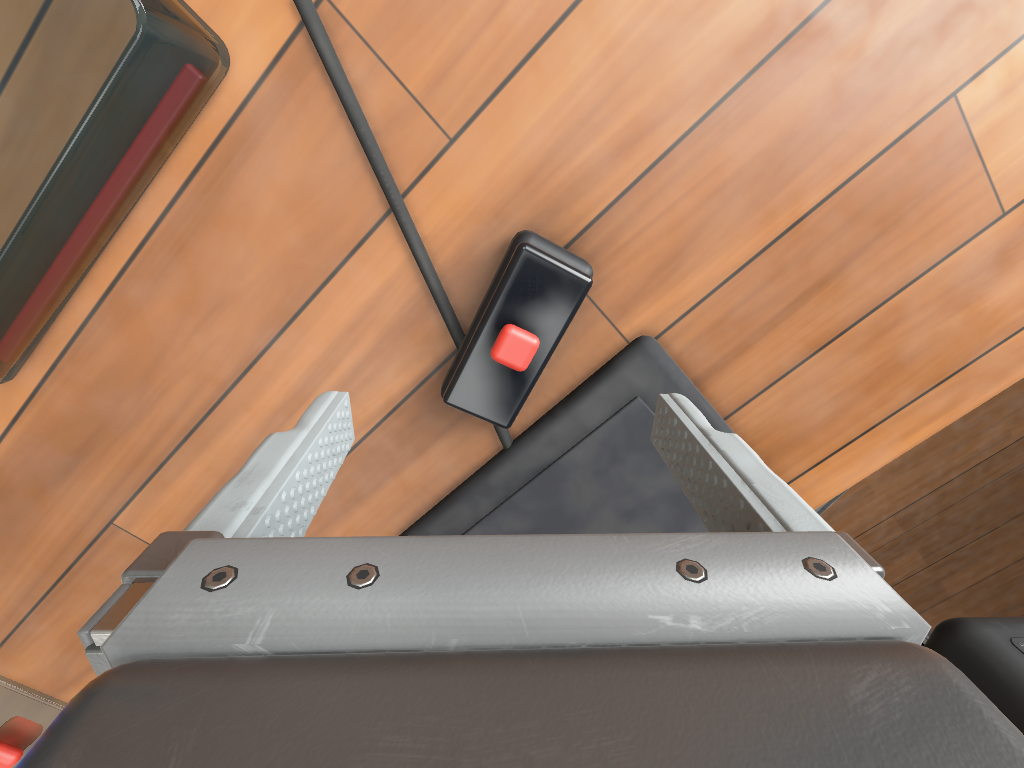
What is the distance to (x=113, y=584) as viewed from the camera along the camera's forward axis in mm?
336

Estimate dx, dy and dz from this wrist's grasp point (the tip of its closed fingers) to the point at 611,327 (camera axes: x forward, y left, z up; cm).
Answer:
(10.7, -6.3, 4.6)

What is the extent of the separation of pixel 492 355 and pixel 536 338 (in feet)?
0.081

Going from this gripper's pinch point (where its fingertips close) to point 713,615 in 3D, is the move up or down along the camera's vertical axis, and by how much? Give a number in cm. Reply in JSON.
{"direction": "down", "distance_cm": 2.0}

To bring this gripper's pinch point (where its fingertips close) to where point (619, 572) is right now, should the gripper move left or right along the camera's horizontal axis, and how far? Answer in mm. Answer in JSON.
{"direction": "right", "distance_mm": 19}

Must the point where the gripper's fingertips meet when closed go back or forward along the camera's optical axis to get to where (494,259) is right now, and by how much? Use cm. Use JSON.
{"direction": "forward", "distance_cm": 8.8}

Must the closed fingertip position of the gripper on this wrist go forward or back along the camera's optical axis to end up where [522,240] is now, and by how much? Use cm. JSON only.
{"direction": "forward", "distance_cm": 6.3}

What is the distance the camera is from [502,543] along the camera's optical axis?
73 mm

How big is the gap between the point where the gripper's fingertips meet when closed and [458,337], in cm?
11.2

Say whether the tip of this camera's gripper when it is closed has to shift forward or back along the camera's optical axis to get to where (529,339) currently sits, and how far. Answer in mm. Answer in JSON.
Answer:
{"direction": "forward", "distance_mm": 65}

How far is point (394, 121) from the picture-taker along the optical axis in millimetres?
222

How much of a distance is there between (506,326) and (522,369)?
0.025m

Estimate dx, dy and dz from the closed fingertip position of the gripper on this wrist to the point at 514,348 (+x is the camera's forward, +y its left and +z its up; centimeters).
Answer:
(6.6, -0.4, 3.0)

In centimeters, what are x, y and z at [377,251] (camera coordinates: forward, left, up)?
(24.6, 7.5, 7.4)

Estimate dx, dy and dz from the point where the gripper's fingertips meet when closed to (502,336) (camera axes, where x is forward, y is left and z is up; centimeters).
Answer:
(6.5, 0.3, 3.6)

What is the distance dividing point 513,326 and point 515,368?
0.023 m

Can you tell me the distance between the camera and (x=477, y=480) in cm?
30.0

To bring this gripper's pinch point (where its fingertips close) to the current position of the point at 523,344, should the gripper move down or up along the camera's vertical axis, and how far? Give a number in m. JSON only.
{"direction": "up", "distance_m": 0.032}

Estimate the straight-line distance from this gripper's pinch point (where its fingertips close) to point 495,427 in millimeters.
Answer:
128

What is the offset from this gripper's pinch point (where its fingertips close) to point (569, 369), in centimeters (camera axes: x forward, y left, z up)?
(11.7, -3.9, 2.1)
